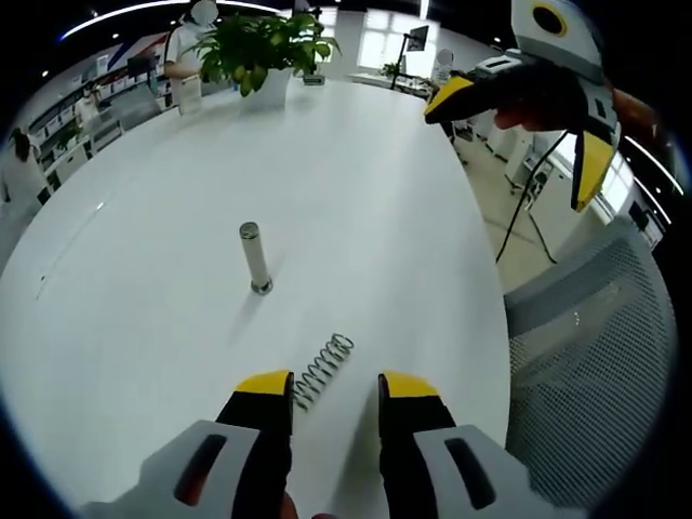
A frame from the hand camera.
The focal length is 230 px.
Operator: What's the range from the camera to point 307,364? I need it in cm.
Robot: about 13.4 cm
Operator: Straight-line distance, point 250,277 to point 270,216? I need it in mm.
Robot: about 74 mm
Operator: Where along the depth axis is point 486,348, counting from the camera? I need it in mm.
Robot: about 152 mm
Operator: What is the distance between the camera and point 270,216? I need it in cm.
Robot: about 21.5 cm
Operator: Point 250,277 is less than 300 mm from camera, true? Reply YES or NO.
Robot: YES
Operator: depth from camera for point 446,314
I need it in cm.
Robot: about 16.9 cm
